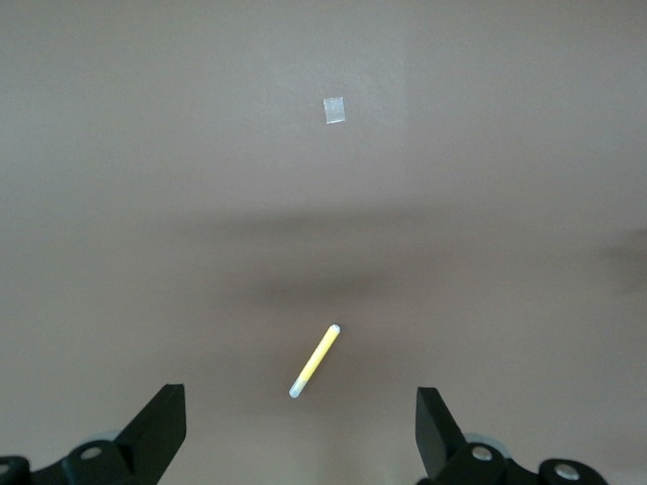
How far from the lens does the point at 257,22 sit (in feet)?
1.541

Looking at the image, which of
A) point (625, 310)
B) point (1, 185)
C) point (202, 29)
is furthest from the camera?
point (625, 310)

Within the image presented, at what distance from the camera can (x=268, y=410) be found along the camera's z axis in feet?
1.997

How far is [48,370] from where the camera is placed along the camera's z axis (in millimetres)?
588

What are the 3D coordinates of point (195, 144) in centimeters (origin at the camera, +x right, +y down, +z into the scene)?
(-17.0, -13.2, 50.6)

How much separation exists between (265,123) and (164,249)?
0.221 metres

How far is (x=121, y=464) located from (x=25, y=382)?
0.655m

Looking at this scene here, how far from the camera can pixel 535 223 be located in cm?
53.5

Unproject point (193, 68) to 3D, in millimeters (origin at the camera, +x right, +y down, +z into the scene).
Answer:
(-165, -222, 482)

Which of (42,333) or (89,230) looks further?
(42,333)

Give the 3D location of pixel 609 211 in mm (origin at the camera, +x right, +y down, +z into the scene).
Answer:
(386, -48, 531)

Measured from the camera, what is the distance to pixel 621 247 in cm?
54.5

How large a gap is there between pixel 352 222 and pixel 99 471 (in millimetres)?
455

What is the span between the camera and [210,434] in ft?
2.034

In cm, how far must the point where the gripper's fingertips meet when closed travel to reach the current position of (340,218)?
38.2

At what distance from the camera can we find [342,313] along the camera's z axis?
1.860 ft

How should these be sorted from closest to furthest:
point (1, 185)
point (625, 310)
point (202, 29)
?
point (202, 29) → point (1, 185) → point (625, 310)

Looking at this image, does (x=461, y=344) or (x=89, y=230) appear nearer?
(x=89, y=230)

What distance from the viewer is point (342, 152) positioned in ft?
1.672

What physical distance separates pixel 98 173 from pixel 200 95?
172 mm

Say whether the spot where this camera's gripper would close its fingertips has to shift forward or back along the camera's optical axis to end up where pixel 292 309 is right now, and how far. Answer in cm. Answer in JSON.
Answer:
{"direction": "forward", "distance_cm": 40.1}

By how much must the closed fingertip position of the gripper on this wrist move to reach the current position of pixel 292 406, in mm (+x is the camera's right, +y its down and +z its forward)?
(-42, 186, 442)

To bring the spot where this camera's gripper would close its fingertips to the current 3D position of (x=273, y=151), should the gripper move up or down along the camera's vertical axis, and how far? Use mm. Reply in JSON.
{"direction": "up", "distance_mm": 187}

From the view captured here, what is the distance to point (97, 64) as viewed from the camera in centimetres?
48.0

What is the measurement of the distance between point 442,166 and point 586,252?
0.800 ft

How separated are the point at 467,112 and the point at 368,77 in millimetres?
134
